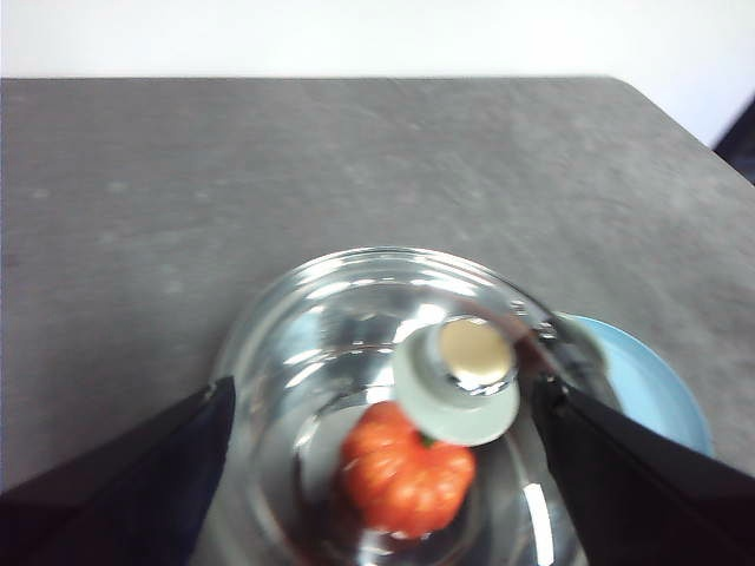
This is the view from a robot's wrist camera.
Can I get the width of the pumpkin located at <401, 478>? (in centimeters) Round it. Roughly 8 cm
Can you measure the pumpkin located at <401, 478> to the green knob located at <460, 377>? (in centimeters) Round it. Roughly 8 cm
